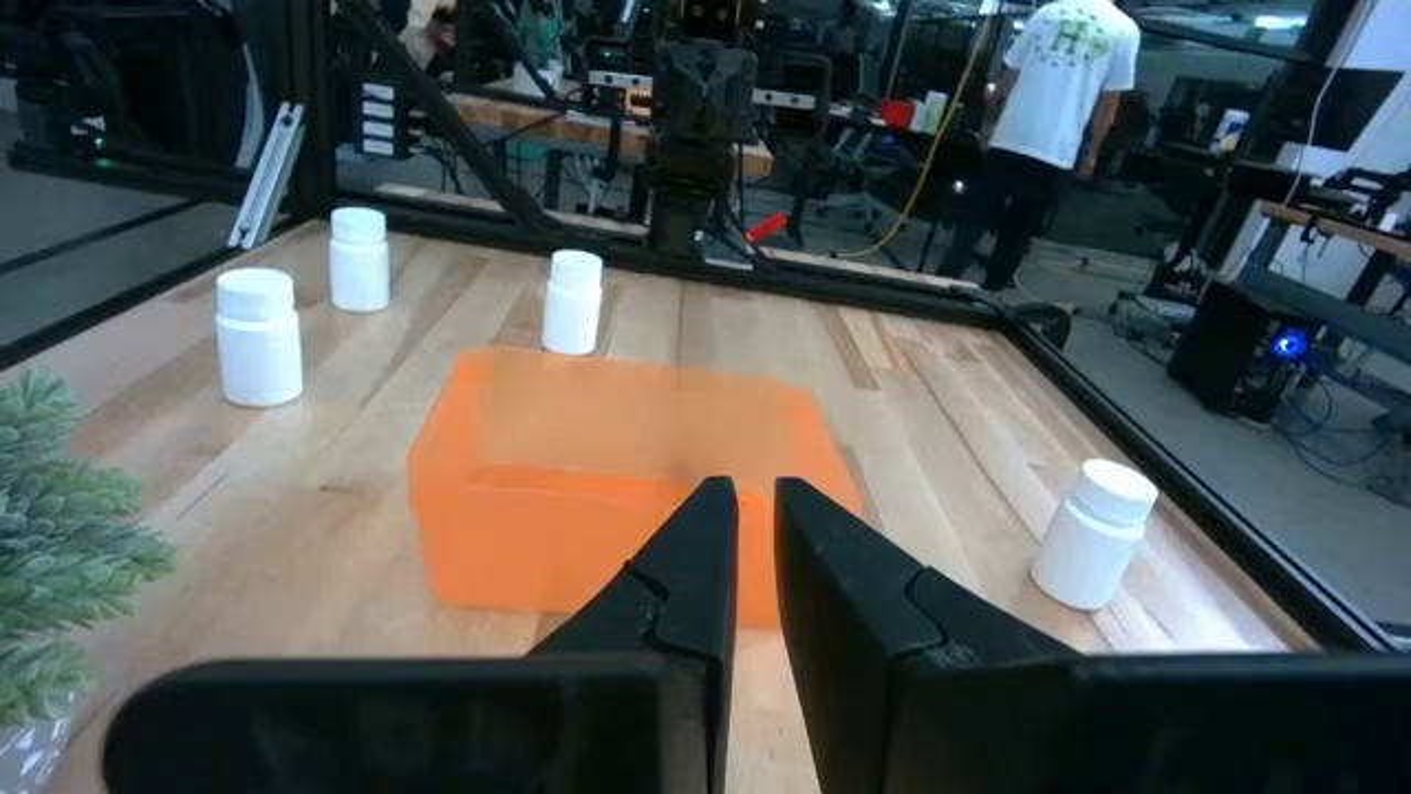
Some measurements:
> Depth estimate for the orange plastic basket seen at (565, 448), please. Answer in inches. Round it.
16 inches
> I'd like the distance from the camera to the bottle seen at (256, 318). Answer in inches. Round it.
15 inches
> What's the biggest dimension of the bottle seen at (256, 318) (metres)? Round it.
0.08 metres
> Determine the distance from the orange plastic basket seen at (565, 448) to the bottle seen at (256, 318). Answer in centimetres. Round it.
18 centimetres
